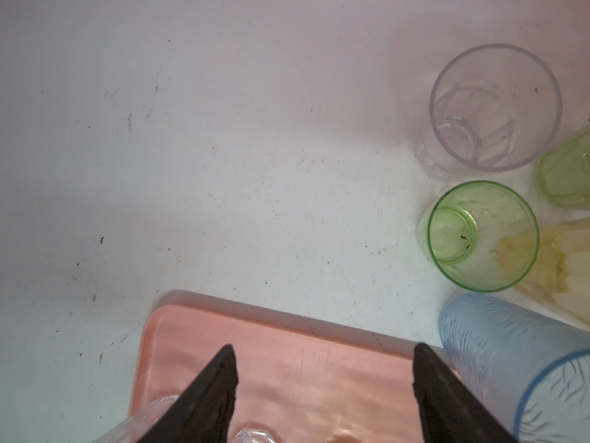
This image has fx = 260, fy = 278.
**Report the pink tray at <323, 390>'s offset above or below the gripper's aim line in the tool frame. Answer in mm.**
180 down

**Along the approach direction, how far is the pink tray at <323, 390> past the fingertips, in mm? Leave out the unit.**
96

